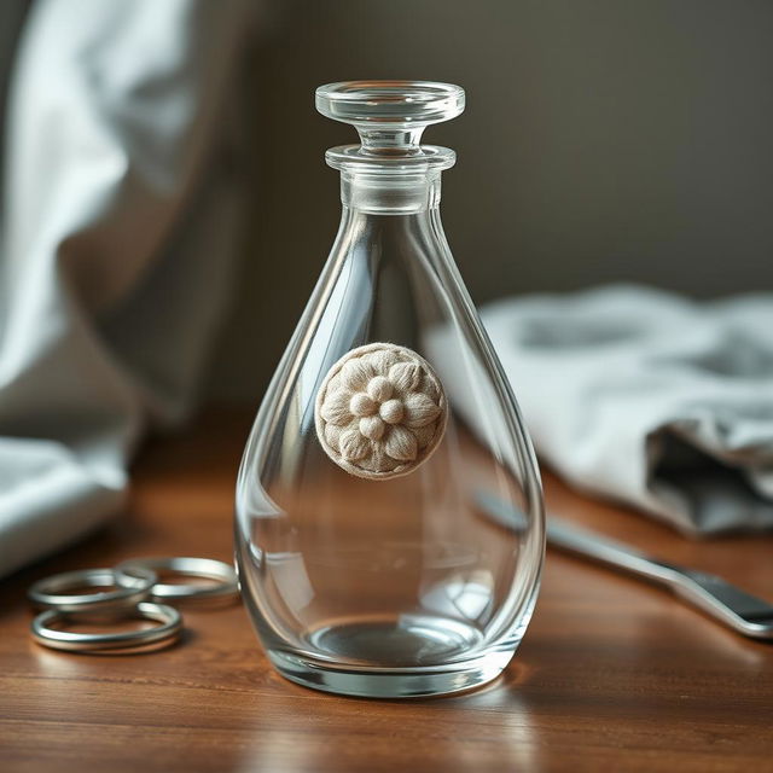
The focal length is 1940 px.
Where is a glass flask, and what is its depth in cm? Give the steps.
Location: (390, 443)
Edge pixels: (390, 81), (390, 695)
Size in pixels = 695 - 81 = 614 px
Physical size ≈ 21.7 cm
Distance from the camera = focal length * physical size / size in pixels = 1940 * 21.7 / 614 = 68.6 cm
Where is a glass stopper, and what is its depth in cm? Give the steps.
Location: (390, 111)
Edge pixels: (317, 109), (461, 111)
Size in pixels = sqrt((461 - 317)^2 + (111 - 109)^2) = 144 px
Physical size ≈ 4.9 cm
Distance from the camera = focal length * physical size / size in pixels = 1940 * 4.9 / 144 = 66.0 cm
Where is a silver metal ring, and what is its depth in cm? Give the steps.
Location: (108, 638)
Edge pixels: (33, 635), (181, 623)
Size in pixels = sqrt((181 - 33)^2 + (635 - 623)^2) = 148 px
Physical size ≈ 5.5 cm
Distance from the camera = focal length * physical size / size in pixels = 1940 * 5.5 / 148 = 72.1 cm
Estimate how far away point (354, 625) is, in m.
0.69
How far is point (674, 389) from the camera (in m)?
0.94
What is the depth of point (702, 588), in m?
0.77
